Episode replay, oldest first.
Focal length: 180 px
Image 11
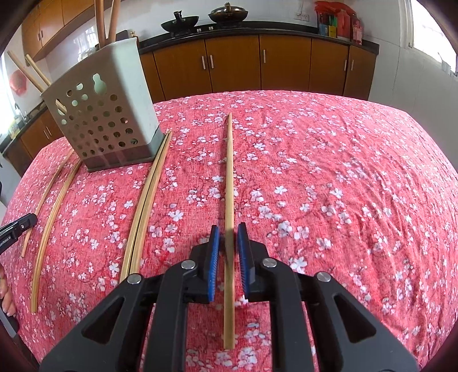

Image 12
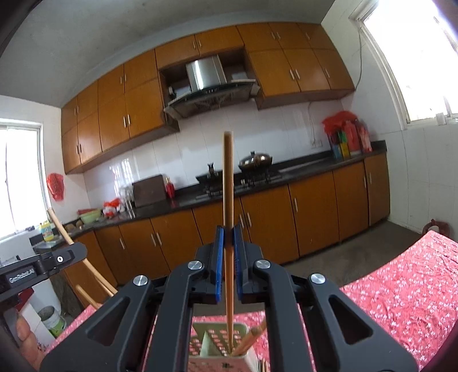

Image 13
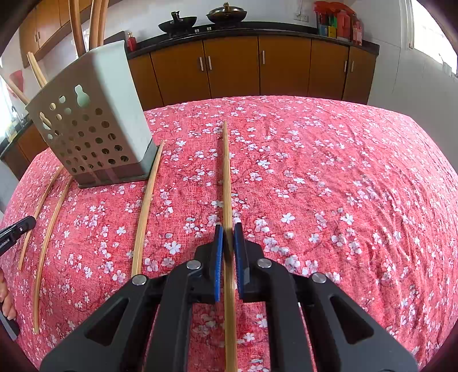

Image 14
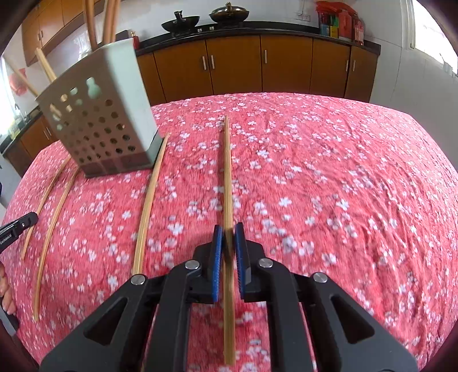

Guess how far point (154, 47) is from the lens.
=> 875 mm
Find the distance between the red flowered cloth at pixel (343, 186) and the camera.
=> 148 mm
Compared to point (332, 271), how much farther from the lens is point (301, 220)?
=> 32 mm
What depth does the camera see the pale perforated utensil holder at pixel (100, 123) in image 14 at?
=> 138 mm
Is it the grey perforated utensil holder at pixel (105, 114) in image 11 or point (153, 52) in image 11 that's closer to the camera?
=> The grey perforated utensil holder at pixel (105, 114) in image 11
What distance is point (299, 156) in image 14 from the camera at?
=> 181 mm
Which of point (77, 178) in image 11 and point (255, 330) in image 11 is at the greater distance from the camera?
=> Point (77, 178) in image 11
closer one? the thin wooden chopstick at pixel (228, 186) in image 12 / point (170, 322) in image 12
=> Point (170, 322) in image 12
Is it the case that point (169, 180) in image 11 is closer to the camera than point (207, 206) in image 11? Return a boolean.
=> False
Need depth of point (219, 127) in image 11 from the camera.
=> 230 mm
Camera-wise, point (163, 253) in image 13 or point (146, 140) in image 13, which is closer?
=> Point (163, 253) in image 13
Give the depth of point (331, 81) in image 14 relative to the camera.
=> 1128 mm
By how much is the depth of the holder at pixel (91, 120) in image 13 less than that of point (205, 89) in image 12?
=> 1215 mm
